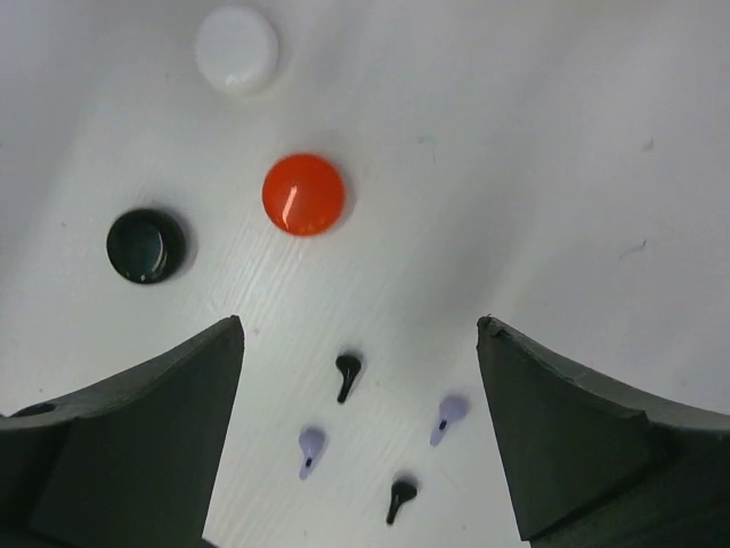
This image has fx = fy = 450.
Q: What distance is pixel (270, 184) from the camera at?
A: Approximately 25.7 centimetres
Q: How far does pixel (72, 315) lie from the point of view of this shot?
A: Approximately 30.2 centimetres
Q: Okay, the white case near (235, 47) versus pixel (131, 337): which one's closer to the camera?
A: The white case near (235, 47)
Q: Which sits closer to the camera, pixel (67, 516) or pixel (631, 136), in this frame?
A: Pixel (67, 516)
